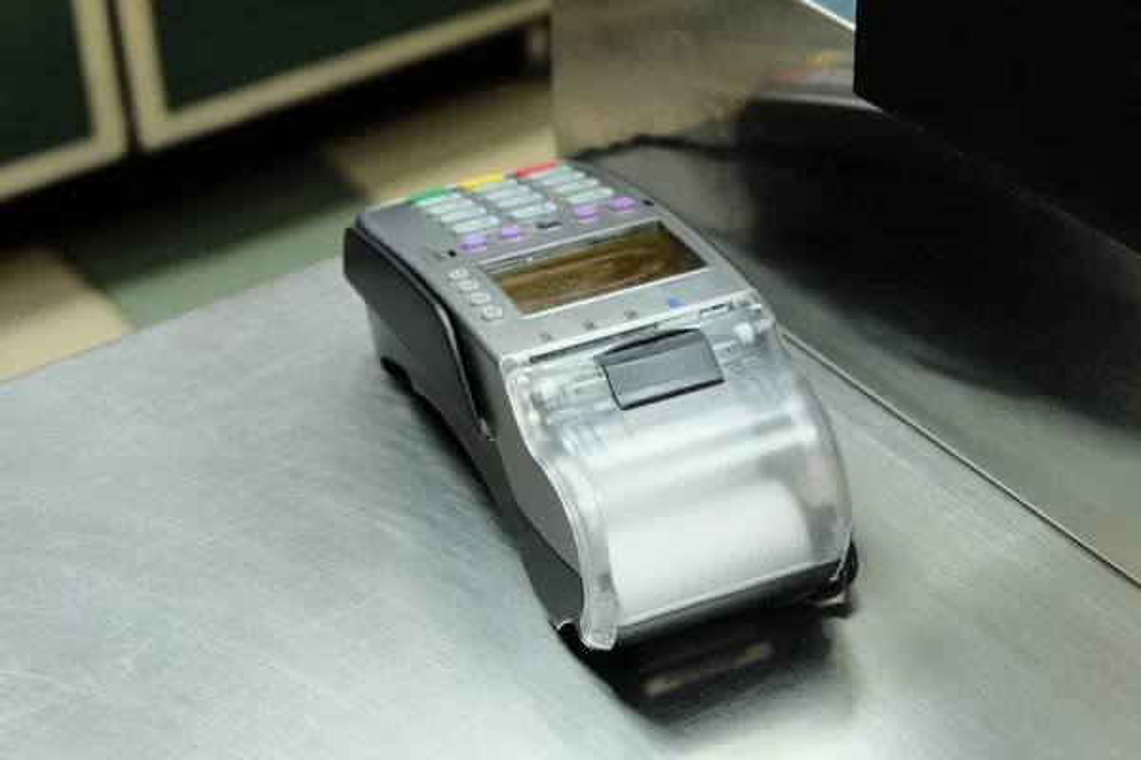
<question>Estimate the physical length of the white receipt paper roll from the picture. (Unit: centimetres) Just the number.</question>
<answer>5.4</answer>
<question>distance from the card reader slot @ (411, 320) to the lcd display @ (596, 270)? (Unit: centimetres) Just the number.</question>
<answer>5.8</answer>
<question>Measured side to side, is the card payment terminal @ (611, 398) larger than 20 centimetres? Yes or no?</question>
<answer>no</answer>
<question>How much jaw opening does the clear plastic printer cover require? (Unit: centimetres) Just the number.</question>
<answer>7.9</answer>
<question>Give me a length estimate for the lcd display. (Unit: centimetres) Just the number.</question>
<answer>5.8</answer>
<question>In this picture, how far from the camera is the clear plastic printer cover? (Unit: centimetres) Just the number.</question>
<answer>63.6</answer>
